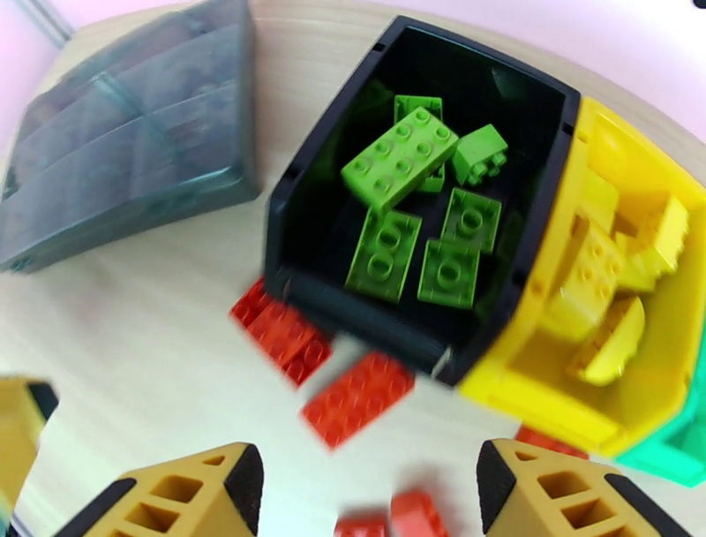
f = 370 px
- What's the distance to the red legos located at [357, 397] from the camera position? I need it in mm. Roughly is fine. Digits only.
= 202
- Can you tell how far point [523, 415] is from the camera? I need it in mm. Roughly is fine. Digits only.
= 180
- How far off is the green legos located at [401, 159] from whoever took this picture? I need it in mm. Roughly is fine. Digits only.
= 195
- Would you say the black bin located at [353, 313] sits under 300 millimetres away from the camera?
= Yes
